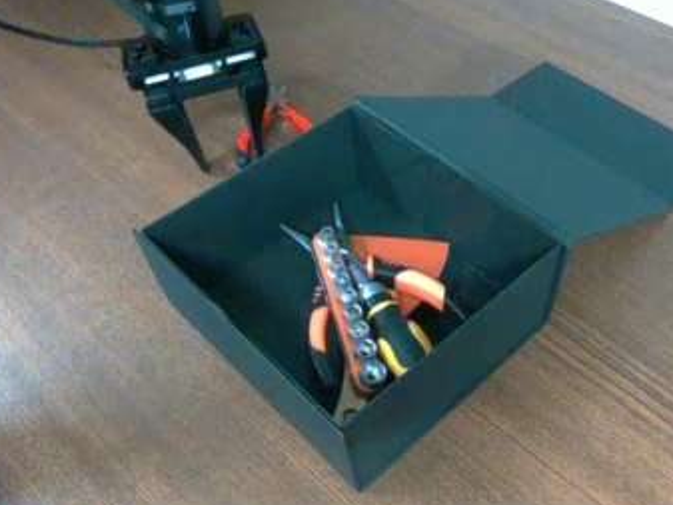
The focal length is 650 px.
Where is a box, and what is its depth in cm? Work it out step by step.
Position in the image: (506, 172)
Edge pixels: (341, 114), (536, 330)
Apparent span = sqrt((536 - 341)^2 + (330 - 114)^2) = 291 px
Actual span ≈ 21.2 cm
Distance = focal length * actual span / apparent span = 650 * 21.2 / 291 = 47.4 cm
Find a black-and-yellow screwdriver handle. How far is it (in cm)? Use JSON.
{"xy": [404, 340], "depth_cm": 40.2}
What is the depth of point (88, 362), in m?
0.446
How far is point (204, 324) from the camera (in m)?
0.427
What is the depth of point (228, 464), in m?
0.404
